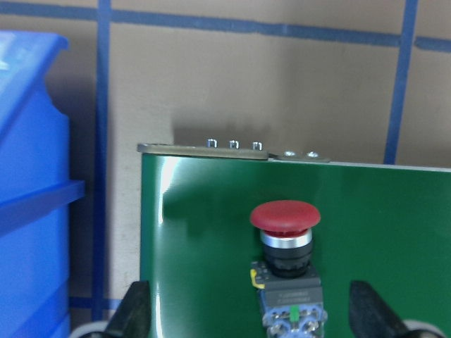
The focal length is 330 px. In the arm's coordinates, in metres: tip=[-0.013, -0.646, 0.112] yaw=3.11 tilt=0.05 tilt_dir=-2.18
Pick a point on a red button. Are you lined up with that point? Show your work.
Red button: at (282, 218)
Where the gripper would land: (245, 252)
Error right in the image: about 0.023 m
Error up in the image: about 0.024 m
Image right, in the arm's axes = (cos(yaw), sin(yaw)) = (cos(3.11), sin(3.11)) = (-1.000, 0.032)
Image up, in the arm's axes = (-sin(yaw), cos(yaw)) = (-0.032, -1.000)
Move = error right * image right + error up * image up = 0.023 * (-1.000, 0.032) + 0.024 * (-0.032, -1.000) = (-0.024, -0.023) m
New position = tip + move = (-0.013, -0.646) + (-0.024, -0.023) = (-0.037, -0.669) m
Distance to move = sqrt((-0.024)^2 + (-0.023)^2) = 0.033 m
Lined up (within 0.02 m)? 0.033 >= 0.02, so no
